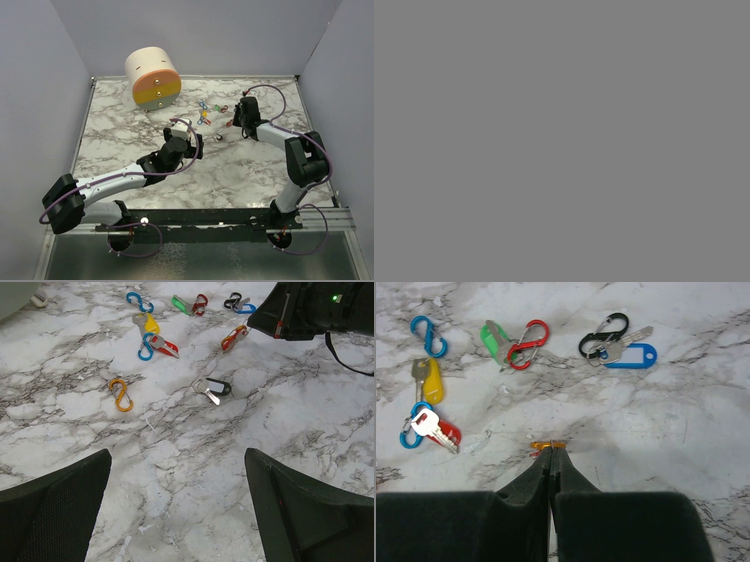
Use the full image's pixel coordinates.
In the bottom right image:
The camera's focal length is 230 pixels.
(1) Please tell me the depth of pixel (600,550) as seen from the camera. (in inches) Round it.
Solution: Approximately 1 in.
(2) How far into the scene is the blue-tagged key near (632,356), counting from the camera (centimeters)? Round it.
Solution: The blue-tagged key near (632,356) sits about 20 cm away.
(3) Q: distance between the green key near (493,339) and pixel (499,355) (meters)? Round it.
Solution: Estimated: 0.02 m.
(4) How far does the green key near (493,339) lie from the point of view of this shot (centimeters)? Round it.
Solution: Looks like 22 cm.
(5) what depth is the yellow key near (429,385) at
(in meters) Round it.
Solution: I'd estimate 0.23 m.
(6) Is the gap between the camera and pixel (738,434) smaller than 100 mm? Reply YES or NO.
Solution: NO.
